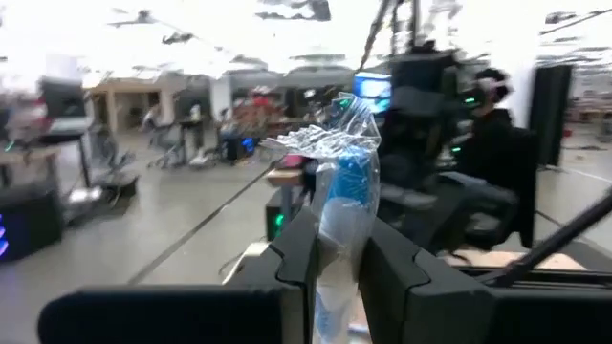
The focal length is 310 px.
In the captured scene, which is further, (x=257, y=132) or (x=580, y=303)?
(x=257, y=132)

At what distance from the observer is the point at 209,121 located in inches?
214.26

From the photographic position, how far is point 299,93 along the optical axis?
5.171 m

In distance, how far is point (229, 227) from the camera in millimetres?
3242

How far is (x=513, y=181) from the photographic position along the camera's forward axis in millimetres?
1651

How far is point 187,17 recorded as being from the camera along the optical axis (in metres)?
4.863

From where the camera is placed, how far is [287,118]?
5300 mm

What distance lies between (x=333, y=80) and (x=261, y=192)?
216.9 cm

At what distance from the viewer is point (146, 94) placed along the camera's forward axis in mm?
5198

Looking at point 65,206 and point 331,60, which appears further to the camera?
point 331,60

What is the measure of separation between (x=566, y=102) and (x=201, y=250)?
5213 millimetres

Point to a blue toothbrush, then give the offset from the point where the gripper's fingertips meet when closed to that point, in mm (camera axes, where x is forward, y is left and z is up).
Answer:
(346, 172), offset (-25, 0, 20)

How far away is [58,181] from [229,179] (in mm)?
2454

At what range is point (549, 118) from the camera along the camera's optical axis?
14.798 feet

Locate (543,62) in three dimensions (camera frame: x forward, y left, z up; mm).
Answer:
(4386, -3377, 1602)

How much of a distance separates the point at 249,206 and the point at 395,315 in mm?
3907

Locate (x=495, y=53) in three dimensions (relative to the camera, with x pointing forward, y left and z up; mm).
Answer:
(4398, -2695, 1741)

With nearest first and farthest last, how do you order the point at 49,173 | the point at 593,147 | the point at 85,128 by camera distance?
the point at 49,173 < the point at 85,128 < the point at 593,147
